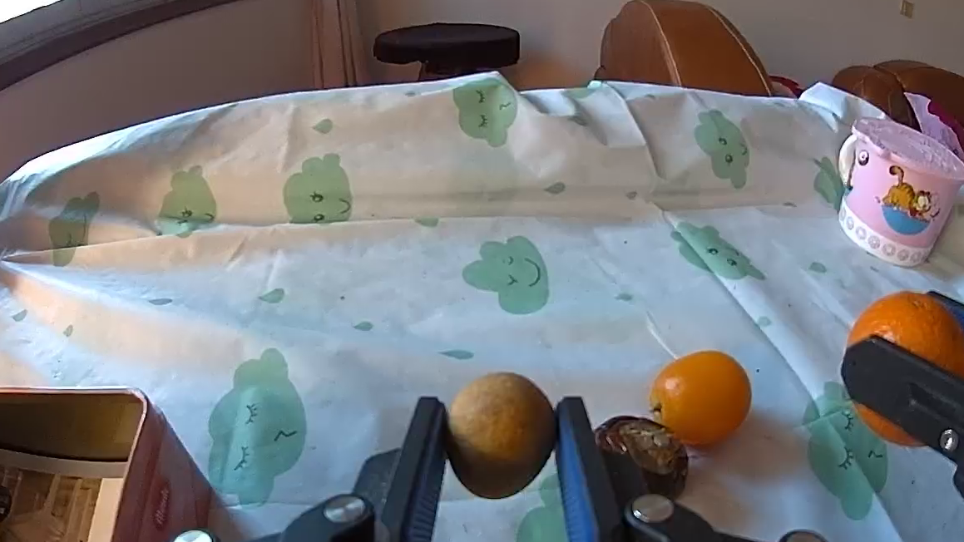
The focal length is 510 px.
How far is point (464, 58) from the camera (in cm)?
181.2
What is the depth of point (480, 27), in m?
1.986
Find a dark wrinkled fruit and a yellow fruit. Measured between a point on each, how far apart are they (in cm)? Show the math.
Dark wrinkled fruit: pixel (664, 460), depth ≈ 15.0 cm
Yellow fruit: pixel (502, 419), depth ≈ 10.6 cm
Offset across the image ≈ 5.9 cm
Depth offset = 15.0 - 10.6 = 4.4 cm
Straight-line distance = √(offset across the image² + depth offset²) = √(5.9² + 4.4²) = 7.4 cm
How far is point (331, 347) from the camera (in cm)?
21.1
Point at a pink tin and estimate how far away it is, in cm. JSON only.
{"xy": [899, 174], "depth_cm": 25.9}
